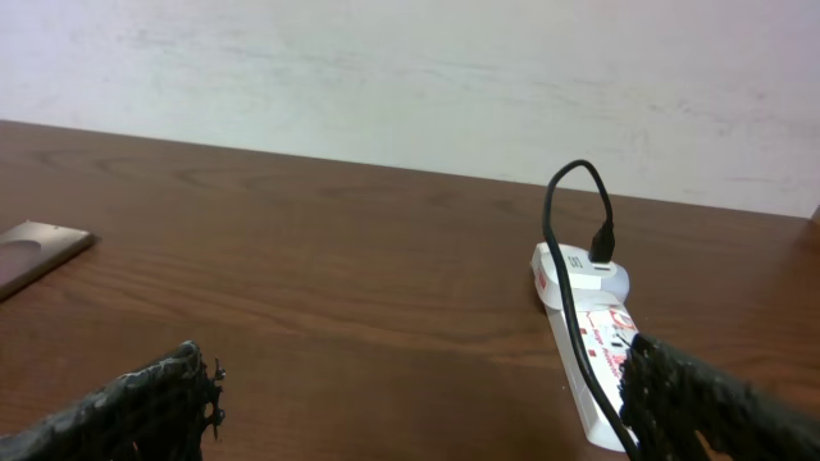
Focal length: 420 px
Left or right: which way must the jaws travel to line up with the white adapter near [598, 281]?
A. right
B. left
A
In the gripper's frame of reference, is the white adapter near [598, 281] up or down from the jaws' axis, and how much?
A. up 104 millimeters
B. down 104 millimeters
B
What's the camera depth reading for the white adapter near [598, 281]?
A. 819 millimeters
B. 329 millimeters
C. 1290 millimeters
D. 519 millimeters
B
